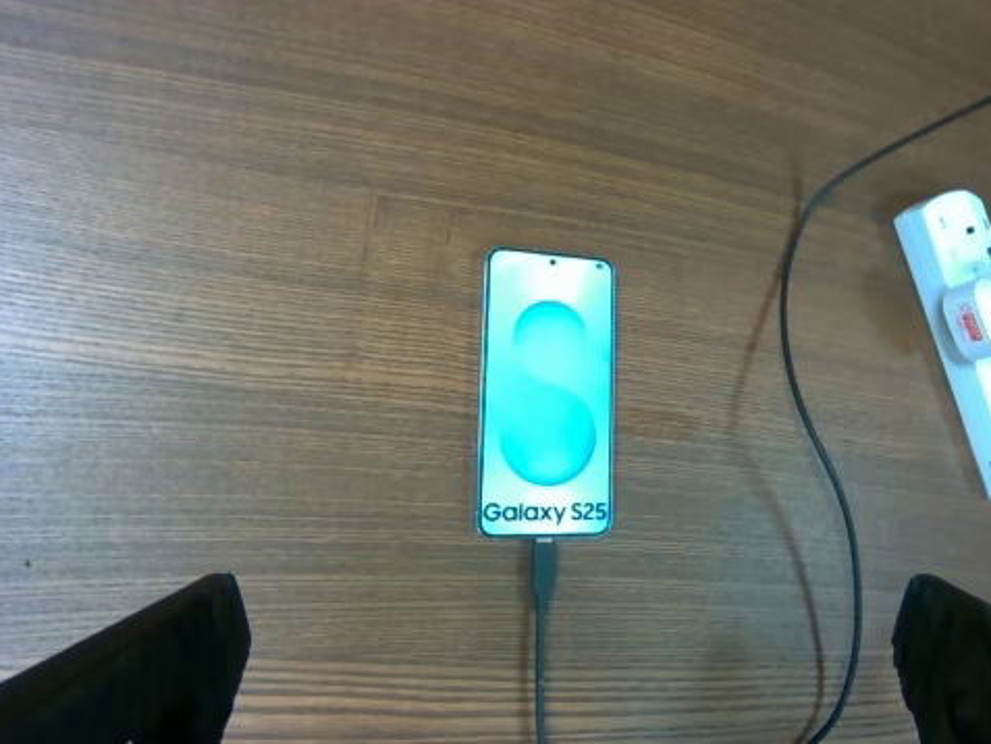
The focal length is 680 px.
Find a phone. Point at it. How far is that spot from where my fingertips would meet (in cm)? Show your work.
Where the fingertips would meet: at (571, 610), depth ≈ 9.5 cm
Phone: at (547, 327), depth ≈ 34.9 cm
Ahead = object depth - fingertip depth = 34.9 - 9.5 = 25.4 cm
Right of the fingertips ≈ -1.5 cm
Down from the fingertips ≈ -5.7 cm
Straight-line distance = √(ahead² + right² + down²) = √(25.4² + (-1.5)² + (-5.7)²) = 26.1 cm
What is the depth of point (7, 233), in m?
0.283
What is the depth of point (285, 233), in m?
0.320
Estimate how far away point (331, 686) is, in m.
0.304
